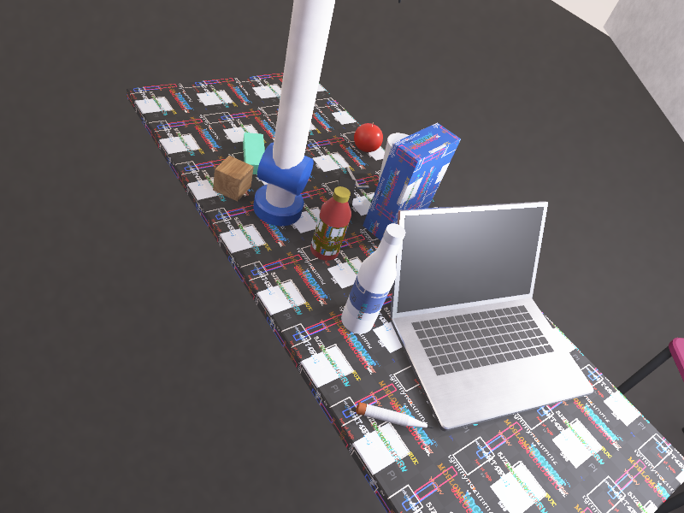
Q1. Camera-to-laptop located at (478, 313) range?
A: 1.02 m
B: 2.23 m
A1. A: 1.02 m

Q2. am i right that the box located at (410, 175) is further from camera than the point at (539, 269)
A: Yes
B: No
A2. B: No

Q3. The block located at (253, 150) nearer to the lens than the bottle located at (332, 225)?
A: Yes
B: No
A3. B: No

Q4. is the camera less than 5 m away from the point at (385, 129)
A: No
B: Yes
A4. B: Yes

